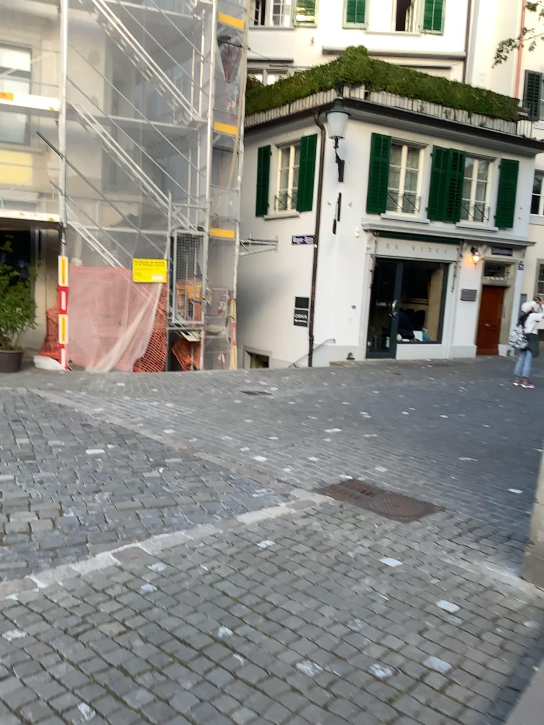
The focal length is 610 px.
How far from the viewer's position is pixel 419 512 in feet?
14.5

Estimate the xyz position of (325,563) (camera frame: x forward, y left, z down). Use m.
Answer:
(3.56, -0.32, 1.23)

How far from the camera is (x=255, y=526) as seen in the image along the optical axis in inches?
161

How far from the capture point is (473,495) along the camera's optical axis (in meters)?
4.78

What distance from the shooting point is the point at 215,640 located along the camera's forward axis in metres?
2.70

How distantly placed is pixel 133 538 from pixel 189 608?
37.3 inches

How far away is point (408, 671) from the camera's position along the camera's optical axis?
8.23 ft

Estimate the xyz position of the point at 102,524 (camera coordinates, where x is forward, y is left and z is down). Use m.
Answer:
(3.97, 1.11, 1.11)

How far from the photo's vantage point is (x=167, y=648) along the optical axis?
2.61 meters

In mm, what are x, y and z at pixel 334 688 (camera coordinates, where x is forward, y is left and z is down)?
(2371, -248, 1306)

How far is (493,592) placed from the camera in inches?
129

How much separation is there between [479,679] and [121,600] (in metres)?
1.68

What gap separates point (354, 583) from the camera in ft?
10.9

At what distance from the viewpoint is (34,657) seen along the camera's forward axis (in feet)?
8.15
